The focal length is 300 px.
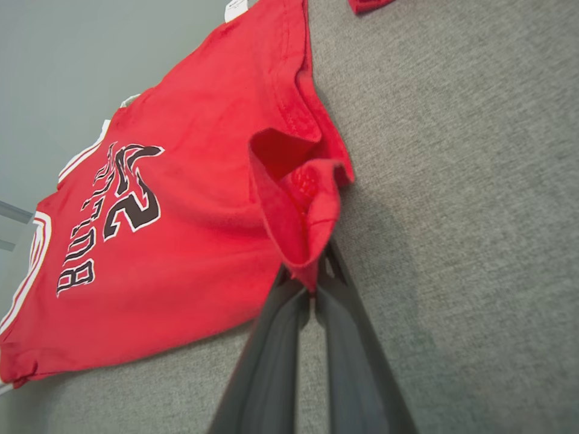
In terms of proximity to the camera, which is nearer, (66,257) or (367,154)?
(367,154)

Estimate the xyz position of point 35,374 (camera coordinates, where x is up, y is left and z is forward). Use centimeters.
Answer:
(-11.7, 19.0, 22.0)

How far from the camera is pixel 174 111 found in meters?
0.252

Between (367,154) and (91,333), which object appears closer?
(367,154)

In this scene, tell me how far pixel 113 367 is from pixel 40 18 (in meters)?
0.657

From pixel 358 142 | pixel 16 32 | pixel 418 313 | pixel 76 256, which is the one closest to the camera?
pixel 418 313

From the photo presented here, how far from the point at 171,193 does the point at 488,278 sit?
0.169 m

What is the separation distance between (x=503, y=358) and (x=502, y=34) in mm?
122

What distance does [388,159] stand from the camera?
12.4 cm

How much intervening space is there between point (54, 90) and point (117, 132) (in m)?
0.469

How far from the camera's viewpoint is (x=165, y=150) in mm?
228

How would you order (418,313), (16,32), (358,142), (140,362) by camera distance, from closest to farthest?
1. (418,313)
2. (358,142)
3. (140,362)
4. (16,32)

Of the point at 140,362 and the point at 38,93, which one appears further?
the point at 38,93

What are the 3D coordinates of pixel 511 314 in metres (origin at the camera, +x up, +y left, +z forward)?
(-0.030, -0.067, 0.087)

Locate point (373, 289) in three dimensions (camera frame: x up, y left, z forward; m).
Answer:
(-0.027, -0.032, 0.112)

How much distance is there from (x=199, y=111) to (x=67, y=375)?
8.74 inches

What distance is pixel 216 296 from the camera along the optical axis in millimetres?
147

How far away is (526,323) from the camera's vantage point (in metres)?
0.084

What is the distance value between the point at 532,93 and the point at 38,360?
1.102ft

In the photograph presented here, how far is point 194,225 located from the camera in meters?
0.172

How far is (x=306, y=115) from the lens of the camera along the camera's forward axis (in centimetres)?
14.3

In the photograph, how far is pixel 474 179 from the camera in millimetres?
103

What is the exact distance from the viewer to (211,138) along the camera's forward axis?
196 mm
